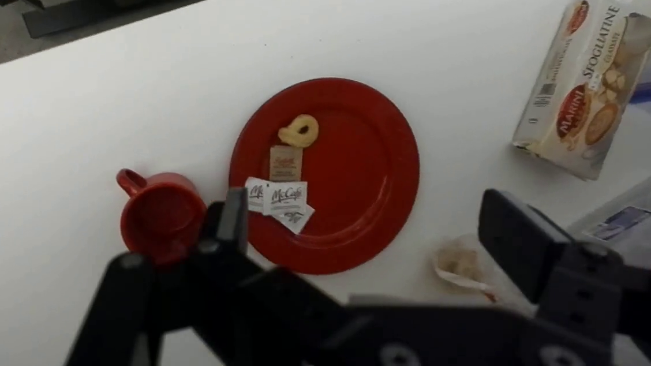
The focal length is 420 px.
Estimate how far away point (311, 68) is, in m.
0.54
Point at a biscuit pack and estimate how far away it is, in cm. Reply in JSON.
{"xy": [584, 83], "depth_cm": 54.2}
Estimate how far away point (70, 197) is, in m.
0.50
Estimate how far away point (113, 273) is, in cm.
10.3
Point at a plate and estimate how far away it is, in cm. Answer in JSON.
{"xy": [356, 164], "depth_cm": 57.3}
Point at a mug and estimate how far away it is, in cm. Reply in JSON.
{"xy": [163, 213], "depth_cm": 50.7}
